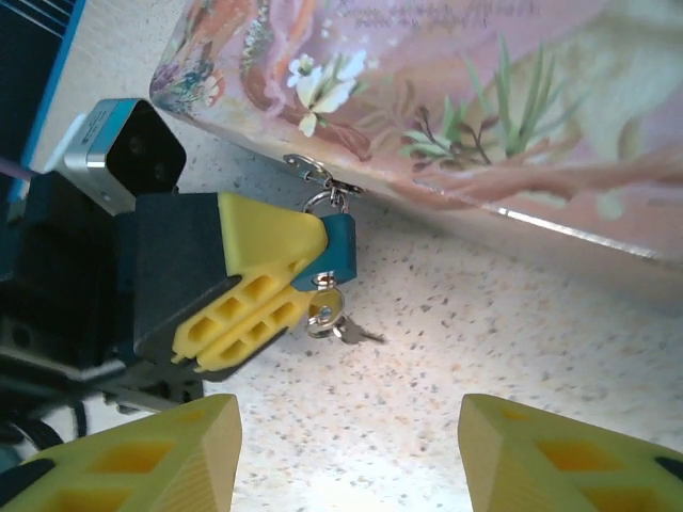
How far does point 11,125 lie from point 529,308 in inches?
29.66

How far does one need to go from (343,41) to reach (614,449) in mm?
138

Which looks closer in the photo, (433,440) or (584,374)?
(584,374)

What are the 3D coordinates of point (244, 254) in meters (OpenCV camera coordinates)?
(-0.031, -0.002, 0.134)

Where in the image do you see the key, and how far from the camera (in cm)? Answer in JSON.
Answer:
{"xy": [333, 307], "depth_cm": 15.7}

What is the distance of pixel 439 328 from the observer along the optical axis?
18.8 cm

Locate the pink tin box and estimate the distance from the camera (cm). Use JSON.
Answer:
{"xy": [480, 107], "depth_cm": 10.8}

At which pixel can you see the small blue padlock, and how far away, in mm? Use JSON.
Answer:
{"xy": [339, 248], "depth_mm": 151}

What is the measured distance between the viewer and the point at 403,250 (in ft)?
0.681

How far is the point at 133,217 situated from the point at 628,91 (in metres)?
0.158

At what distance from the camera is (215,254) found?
0.135m

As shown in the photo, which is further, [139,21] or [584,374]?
[139,21]

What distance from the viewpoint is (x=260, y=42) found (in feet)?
0.555

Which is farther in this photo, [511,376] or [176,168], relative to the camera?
[176,168]

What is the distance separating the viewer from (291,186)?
263 mm

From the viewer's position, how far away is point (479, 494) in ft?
0.267

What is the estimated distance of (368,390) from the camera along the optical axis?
0.660 feet

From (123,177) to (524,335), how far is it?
0.590 feet

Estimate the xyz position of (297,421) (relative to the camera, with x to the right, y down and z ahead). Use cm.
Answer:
(-2.4, 8.6, 22.1)

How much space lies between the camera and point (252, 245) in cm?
13.7
